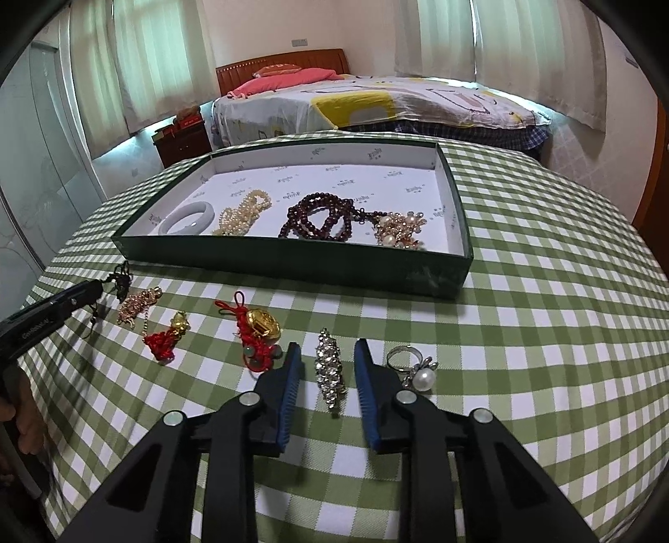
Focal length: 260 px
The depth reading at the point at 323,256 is 5.7 inches.
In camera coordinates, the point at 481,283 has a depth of 5.9 inches.
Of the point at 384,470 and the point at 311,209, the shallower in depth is the point at 384,470.
